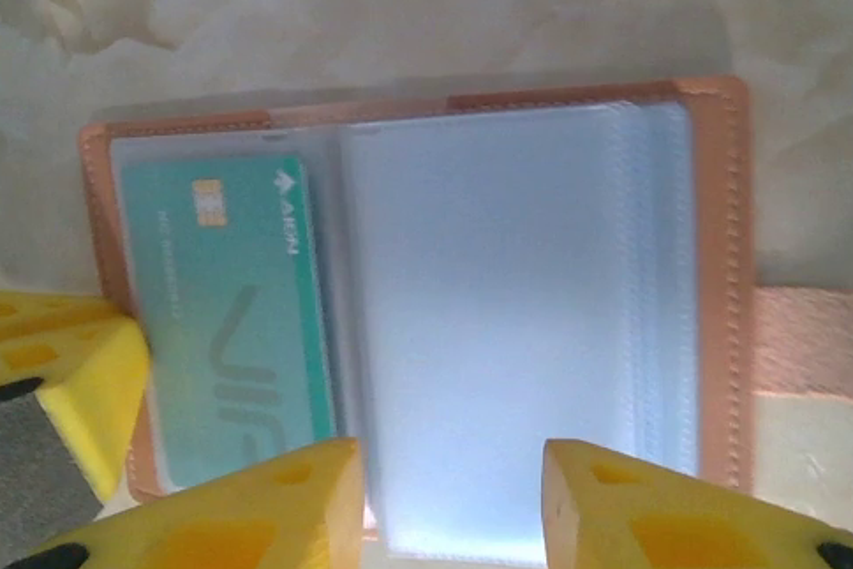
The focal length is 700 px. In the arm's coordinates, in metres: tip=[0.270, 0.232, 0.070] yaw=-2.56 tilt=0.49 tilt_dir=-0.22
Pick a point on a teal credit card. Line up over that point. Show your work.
Teal credit card: at (215, 226)
Spot straight below the gripper: (540, 360)
Gap right in the image ≈ -0.078 m
Gap up in the image ≈ 0.025 m
Image right, in the arm's axes = (cos(yaw), sin(yaw)) = (cos(-2.56), sin(-2.56)) = (-0.836, -0.549)
Image up, in the arm's axes = (-sin(yaw), cos(yaw)) = (0.549, -0.836)
Move = gap right × image right + gap up × image up = -0.078 × (-0.836, -0.549) + 0.025 × (0.549, -0.836) = (0.079, 0.022) m
Goal = tip + move = (0.270, 0.232) + (0.079, 0.022) = (0.349, 0.254) m
Length of the move = √(0.079² + 0.022²) = 0.082 m
Lined up to begin with (within 0.02 m)? 0.082 ≥ 0.02, so no
